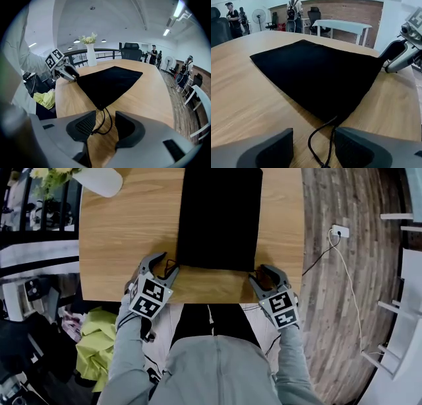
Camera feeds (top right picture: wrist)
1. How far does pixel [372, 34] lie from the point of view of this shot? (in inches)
roughly 88.8 inches
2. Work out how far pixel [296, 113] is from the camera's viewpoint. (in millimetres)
roughly 133 millimetres
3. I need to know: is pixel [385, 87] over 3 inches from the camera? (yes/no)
yes
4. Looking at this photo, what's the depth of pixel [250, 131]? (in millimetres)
roughly 107 millimetres
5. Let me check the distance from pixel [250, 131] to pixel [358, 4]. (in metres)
roughly 3.167 metres
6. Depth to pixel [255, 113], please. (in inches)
roughly 5.1 inches
